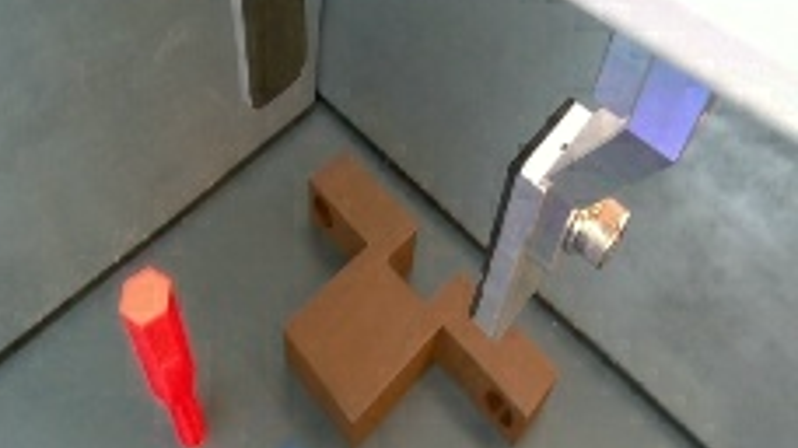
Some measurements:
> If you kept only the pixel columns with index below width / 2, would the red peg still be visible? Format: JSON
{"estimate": "yes"}
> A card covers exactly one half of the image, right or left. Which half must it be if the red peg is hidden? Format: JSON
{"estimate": "left"}
